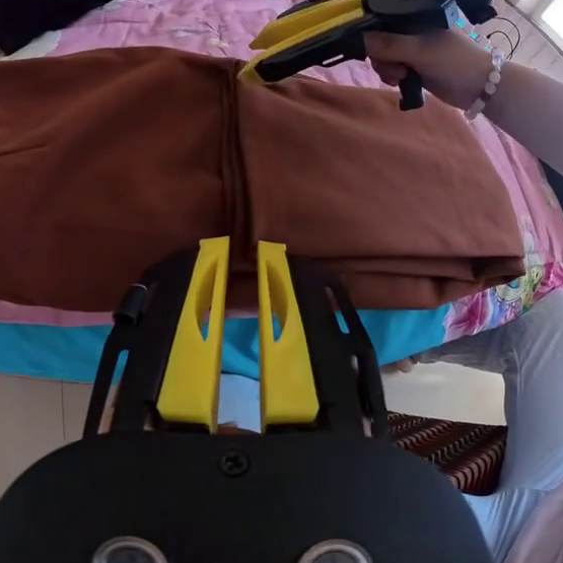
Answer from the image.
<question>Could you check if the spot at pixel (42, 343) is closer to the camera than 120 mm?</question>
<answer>No</answer>
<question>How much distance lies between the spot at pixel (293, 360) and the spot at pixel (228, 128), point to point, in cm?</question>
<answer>19.9</answer>
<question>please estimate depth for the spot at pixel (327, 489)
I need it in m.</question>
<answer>0.048</answer>
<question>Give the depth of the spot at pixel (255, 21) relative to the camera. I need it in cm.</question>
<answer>32.7</answer>
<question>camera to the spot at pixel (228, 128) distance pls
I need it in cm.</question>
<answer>20.6</answer>
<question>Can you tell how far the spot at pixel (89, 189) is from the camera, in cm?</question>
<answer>15.5</answer>
